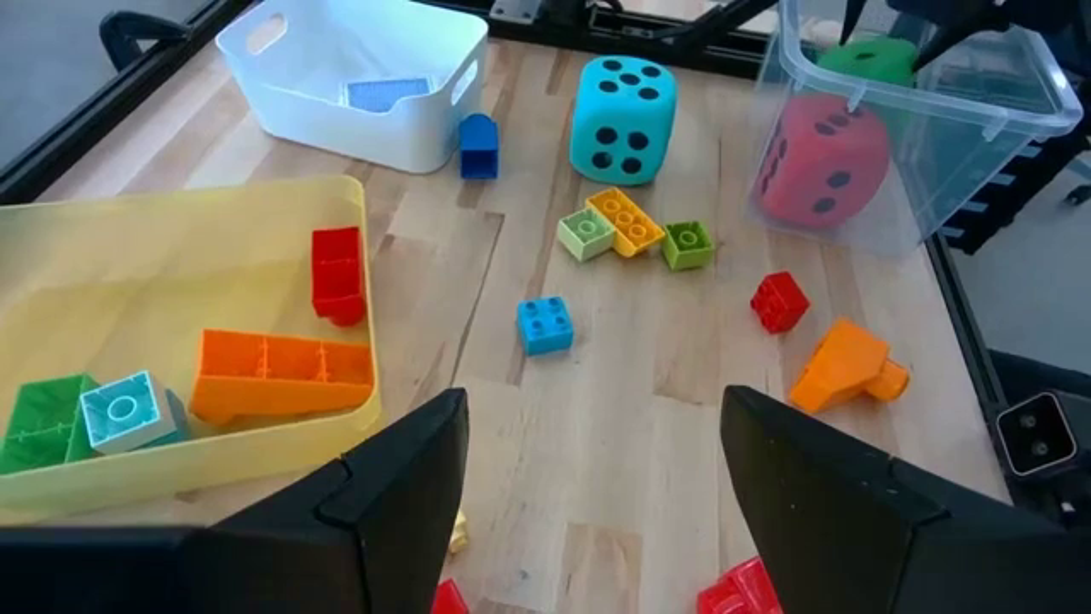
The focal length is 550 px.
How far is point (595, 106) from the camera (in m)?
0.438
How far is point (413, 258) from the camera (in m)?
0.426
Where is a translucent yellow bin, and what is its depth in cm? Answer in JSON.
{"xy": [133, 272], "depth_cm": 39.3}
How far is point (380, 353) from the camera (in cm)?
37.2
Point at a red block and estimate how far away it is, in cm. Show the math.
Position in the image: (778, 304)
Edges: (764, 280), (794, 326)
Size in the image = √((794 - 764)² + (326 - 280)²) = 55 px
Physical size ≈ 3.9 cm
Distance from the camera = focal length · physical size / size in the image = 550 · 3.9 / 55 = 39.0 cm
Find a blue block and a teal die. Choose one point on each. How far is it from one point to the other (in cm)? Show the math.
Blue block: at (542, 321), depth ≈ 37.6 cm
Teal die: at (626, 96), depth ≈ 43.9 cm
Offset across the image ≈ 19.0 cm
Depth offset = 43.9 - 37.6 = 6.3 cm
Total distance = √(offset across the image² + depth offset²) = √(19.0² + 6.3²) = 20.0 cm
